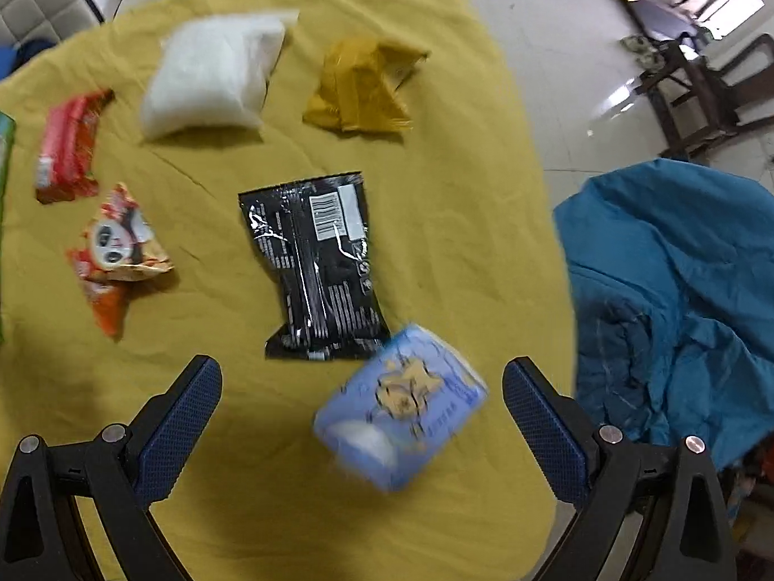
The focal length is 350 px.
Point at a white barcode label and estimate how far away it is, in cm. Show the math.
Location: (324, 207)
Edges: (323, 195), (332, 237)
Span in pixels = √((332 - 323)² + (237 - 195)²) = 43 px
Actual span ≈ 3.0 cm
Depth = focal length · actual span / span in pixels = 350 · 3.0 / 43 = 24.4 cm
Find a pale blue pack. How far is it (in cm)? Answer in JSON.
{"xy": [402, 405], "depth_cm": 20.1}
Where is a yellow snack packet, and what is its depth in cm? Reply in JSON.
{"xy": [365, 69], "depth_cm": 23.1}
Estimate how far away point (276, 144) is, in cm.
24.8
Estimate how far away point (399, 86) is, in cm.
25.1
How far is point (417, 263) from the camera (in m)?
0.24
